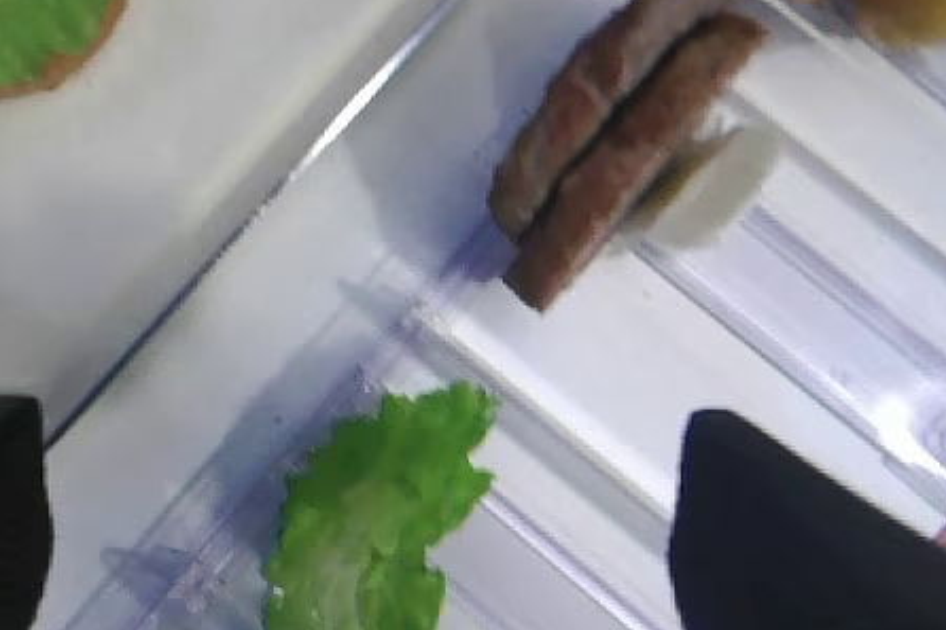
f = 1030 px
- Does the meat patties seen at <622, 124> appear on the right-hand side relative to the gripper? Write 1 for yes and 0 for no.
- 1
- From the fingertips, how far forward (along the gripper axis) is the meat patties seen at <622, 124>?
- 11.6 cm
